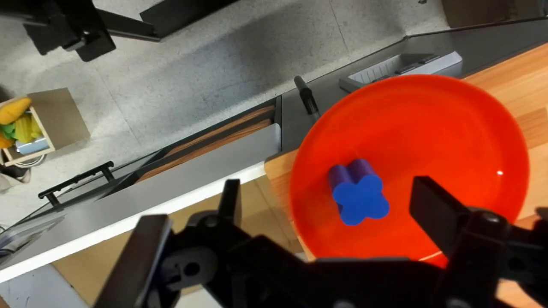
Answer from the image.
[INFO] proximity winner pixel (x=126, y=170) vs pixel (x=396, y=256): Pixel (x=396, y=256).
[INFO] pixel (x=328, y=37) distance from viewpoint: 77.8 cm.
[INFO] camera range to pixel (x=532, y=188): 24.0 cm.
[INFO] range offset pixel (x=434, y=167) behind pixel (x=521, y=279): 12.9 cm.
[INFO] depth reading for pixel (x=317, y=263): 9.3 cm.
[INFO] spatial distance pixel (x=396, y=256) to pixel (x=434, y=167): 8.0 cm.
